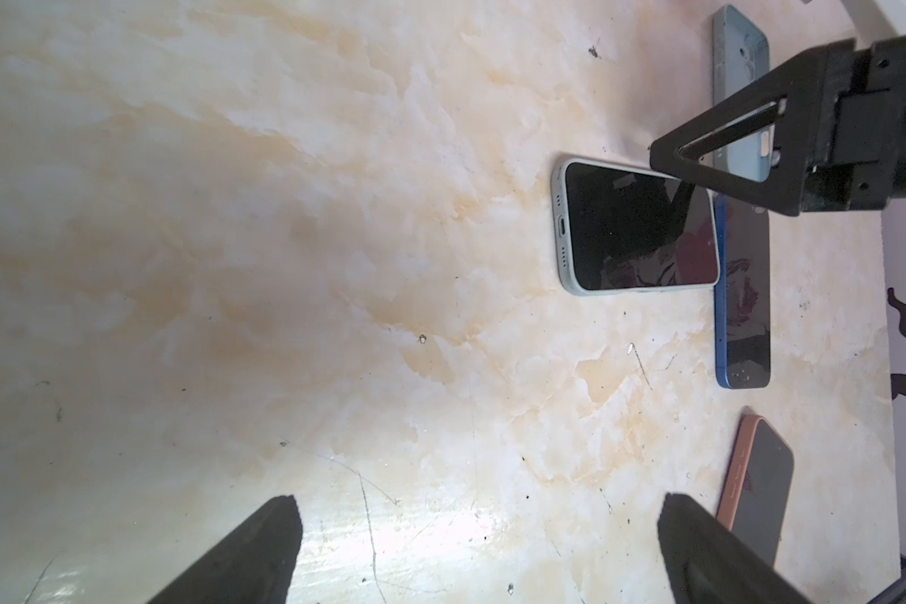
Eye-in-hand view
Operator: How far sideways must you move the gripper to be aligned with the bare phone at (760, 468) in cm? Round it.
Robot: About 23 centimetres right, I think.
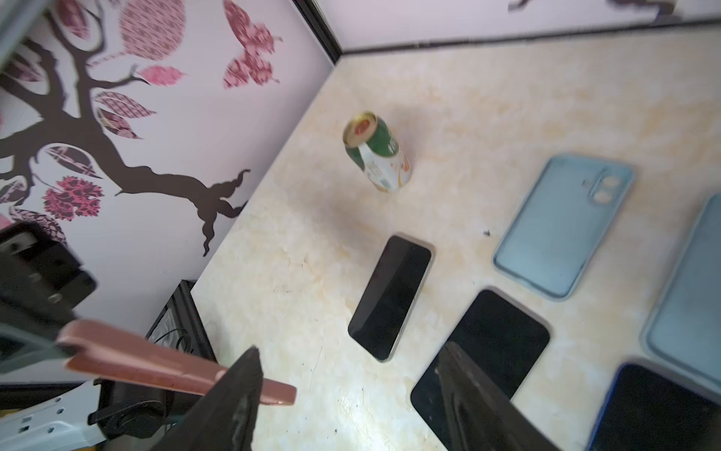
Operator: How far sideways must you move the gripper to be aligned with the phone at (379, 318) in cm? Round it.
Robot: About 3 centimetres right, I think.
